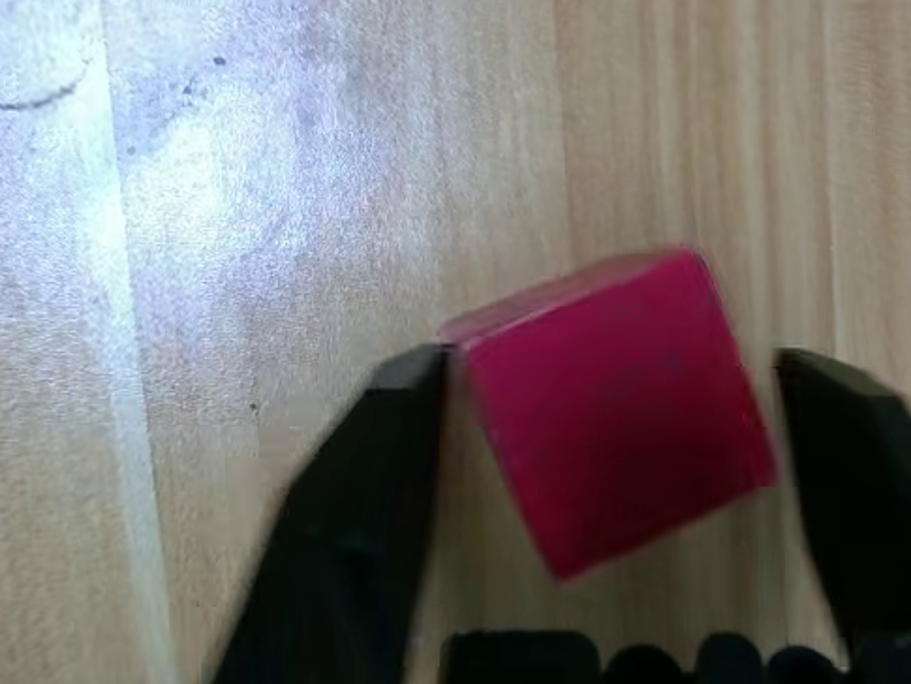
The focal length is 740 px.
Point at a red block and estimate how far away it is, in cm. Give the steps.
Pixel: (620, 412)
Endpoints: (497, 455), (737, 348)
Size in pixels = sqrt((737 - 497)**2 + (455 - 348)**2) = 263 px
Physical size ~ 4.1 cm
Distance from the camera = focal length * physical size / size in pixels = 740 * 4.1 / 263 = 11.5 cm
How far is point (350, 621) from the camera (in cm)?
7.8
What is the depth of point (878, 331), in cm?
16.1
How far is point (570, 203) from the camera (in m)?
0.147
